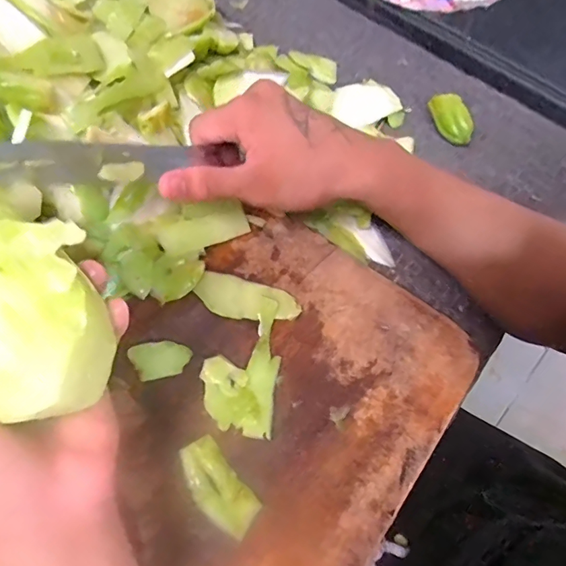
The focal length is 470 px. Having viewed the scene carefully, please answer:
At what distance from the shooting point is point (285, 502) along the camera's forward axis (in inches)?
11.31

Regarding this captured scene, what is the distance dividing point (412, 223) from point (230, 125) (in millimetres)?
144

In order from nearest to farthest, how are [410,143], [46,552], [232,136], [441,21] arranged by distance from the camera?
[46,552] < [232,136] < [410,143] < [441,21]

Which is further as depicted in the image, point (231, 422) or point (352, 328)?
point (352, 328)

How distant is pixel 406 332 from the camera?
0.341 metres

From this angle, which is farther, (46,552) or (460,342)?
(460,342)

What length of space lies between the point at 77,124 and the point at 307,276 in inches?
7.82

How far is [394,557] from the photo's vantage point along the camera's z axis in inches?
18.64

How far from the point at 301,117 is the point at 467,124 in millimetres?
218

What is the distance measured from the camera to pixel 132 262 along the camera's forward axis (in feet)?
1.146

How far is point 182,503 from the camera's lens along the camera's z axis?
0.942 ft

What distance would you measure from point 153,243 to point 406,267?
8.34 inches

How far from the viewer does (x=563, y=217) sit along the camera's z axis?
458 mm

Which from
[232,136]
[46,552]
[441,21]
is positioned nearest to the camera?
[46,552]

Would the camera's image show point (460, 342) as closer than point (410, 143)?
Yes

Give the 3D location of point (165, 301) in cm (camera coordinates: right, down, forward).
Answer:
(-8.6, 1.4, 34.6)

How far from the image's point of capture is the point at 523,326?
1.165 feet

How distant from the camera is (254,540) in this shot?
27.7 cm

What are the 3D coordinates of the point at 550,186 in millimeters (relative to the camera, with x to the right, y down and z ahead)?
(272, -98, 466)

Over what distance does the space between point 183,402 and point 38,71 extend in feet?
0.833

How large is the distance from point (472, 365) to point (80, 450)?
0.851ft

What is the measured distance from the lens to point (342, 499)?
0.951 ft

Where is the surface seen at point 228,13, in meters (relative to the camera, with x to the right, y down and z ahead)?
(-0.062, -0.308, 0.547)
